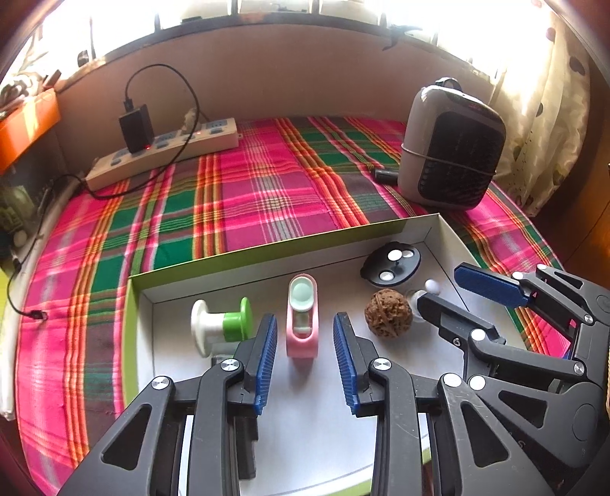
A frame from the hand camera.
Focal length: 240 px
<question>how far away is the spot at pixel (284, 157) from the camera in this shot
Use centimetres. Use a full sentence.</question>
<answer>Relative to the camera, the spot at pixel (284, 157) sits at a depth of 28.2 centimetres.</answer>
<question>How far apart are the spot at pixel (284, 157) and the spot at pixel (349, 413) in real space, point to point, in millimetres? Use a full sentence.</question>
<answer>The straight-line distance between the spot at pixel (284, 157) and the spot at pixel (349, 413) is 282 millimetres.</answer>
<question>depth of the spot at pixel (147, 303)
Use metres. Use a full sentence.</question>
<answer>The camera sees the spot at pixel (147, 303) at a depth of 0.137 metres.</answer>
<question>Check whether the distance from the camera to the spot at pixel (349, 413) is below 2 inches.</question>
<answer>no</answer>
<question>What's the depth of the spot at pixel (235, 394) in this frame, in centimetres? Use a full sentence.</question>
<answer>The camera is separated from the spot at pixel (235, 394) by 6.8 centimetres.</answer>
